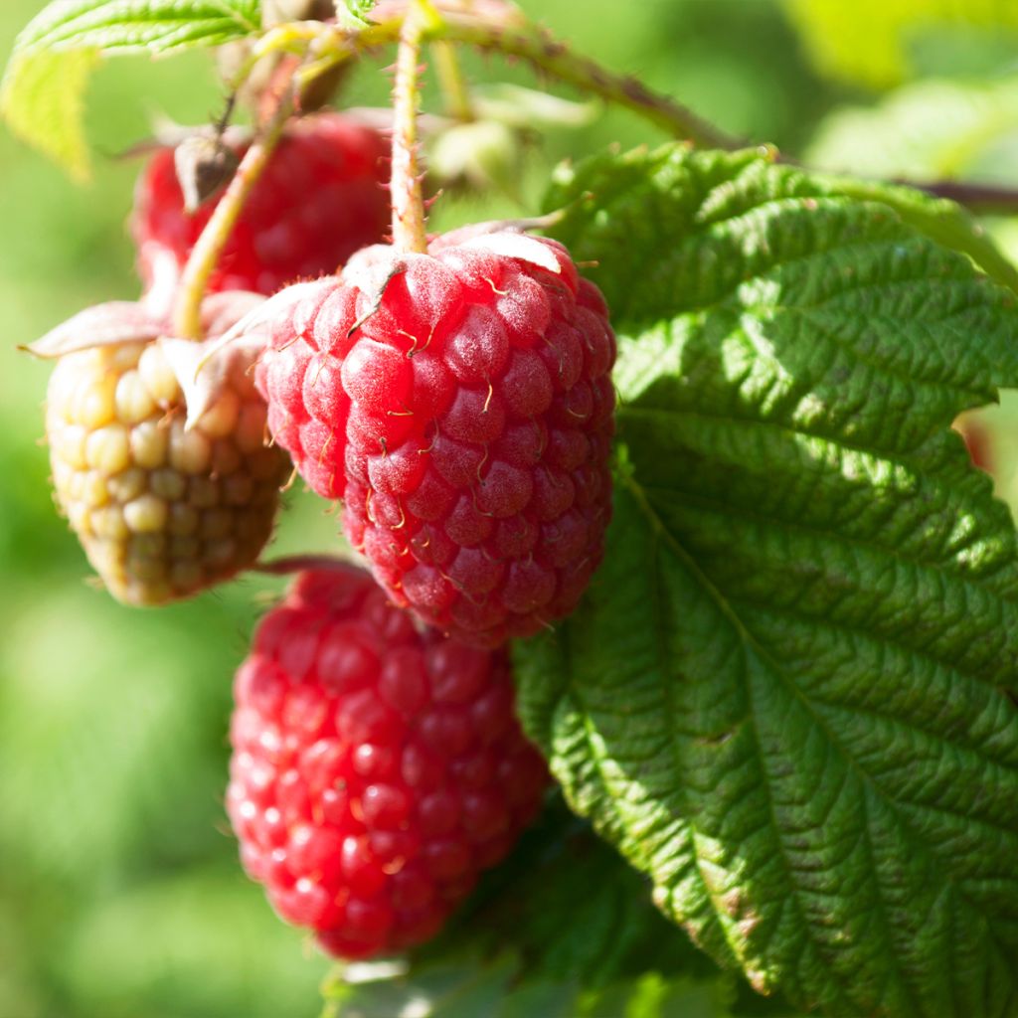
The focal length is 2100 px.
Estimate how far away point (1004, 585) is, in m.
0.124
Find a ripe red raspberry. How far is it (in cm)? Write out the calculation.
Pixel: (455, 424)
Edges: (379, 248), (541, 626)
Apparent span = sqrt((541 - 379)^2 + (626 - 248)^2) = 411 px
True span: about 2.3 cm
Depth = focal length * true span / apparent span = 2100 * 2.3 / 411 = 11.8 cm
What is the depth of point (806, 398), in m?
0.127
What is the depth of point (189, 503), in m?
0.132
